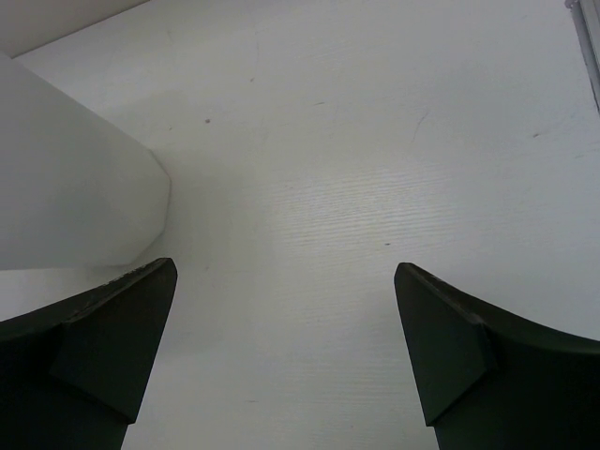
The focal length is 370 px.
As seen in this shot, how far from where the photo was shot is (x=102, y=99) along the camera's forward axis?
0.531 meters

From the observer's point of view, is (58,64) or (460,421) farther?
(58,64)

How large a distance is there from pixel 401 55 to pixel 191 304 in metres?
0.354

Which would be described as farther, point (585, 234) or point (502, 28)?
point (502, 28)

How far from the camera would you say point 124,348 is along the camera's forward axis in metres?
0.108

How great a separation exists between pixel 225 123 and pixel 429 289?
0.388 metres

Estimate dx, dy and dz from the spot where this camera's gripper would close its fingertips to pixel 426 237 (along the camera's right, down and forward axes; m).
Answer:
(0.123, -0.010, 0.191)

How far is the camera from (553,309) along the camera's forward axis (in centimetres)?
29.7

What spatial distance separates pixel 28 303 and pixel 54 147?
32.8cm

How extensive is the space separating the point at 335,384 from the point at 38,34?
682 millimetres

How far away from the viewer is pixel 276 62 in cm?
43.7

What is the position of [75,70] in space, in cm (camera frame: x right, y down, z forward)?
(-35.0, -24.9, 56.5)

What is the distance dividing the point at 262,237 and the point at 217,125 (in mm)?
158

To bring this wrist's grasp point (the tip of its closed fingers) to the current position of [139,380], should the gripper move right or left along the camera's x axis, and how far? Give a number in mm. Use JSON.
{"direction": "left", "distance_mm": 46}

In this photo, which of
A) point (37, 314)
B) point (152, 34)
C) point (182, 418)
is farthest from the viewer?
point (152, 34)

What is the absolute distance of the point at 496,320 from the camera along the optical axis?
0.087m

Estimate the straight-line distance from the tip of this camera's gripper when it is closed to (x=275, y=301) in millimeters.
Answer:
239

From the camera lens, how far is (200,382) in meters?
0.394

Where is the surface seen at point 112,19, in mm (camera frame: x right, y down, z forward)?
(-289, -324, 556)

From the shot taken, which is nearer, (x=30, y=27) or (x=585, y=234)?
(x=585, y=234)

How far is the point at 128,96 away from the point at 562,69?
1.689 feet

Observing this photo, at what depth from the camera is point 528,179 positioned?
320 mm

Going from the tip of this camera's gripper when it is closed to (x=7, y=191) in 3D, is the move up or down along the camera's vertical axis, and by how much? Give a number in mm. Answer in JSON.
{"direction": "up", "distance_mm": 45}

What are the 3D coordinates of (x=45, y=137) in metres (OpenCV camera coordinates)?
(-0.203, -0.074, 0.289)

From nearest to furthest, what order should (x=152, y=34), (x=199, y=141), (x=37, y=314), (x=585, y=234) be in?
(x=37, y=314) → (x=585, y=234) → (x=199, y=141) → (x=152, y=34)

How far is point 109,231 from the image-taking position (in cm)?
37.7

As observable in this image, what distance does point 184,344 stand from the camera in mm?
410
